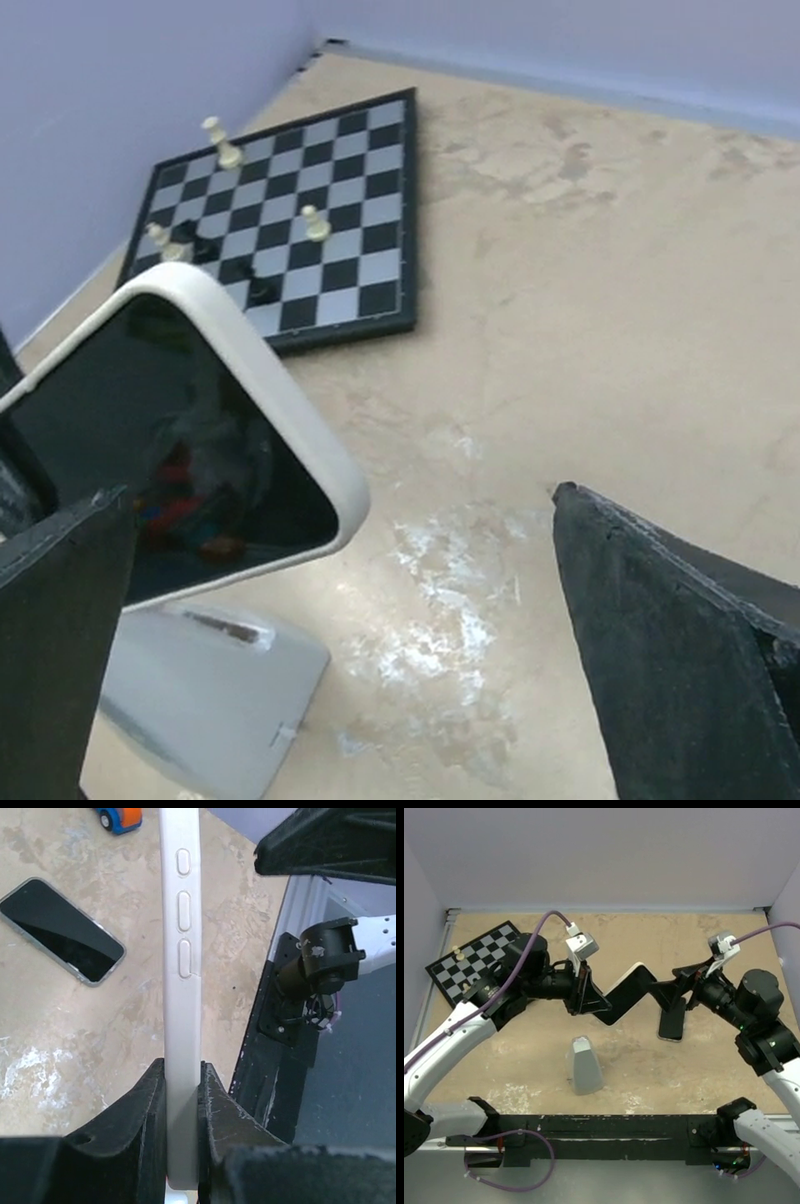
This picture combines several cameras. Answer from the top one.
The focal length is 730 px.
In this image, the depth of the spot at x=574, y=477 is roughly 0.488 metres.
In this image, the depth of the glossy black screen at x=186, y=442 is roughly 0.171 metres.
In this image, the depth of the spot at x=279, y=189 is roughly 0.723 metres.
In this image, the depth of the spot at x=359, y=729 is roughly 0.436 metres.
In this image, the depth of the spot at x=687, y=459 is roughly 0.473 metres.
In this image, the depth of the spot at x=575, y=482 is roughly 0.485 metres.
